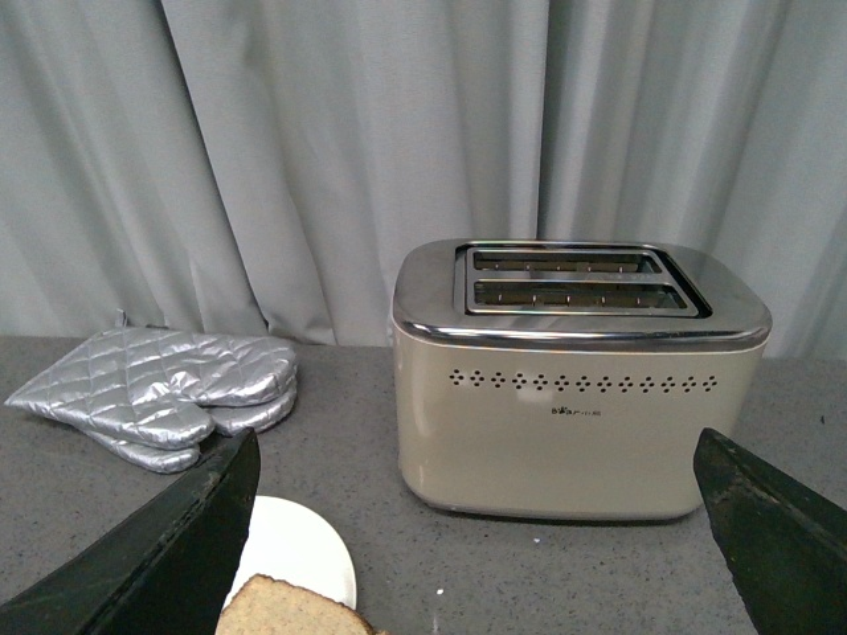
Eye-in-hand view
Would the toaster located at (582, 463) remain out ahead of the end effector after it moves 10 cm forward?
yes
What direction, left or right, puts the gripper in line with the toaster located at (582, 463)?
right
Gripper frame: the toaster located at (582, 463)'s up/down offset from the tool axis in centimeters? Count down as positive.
19.6
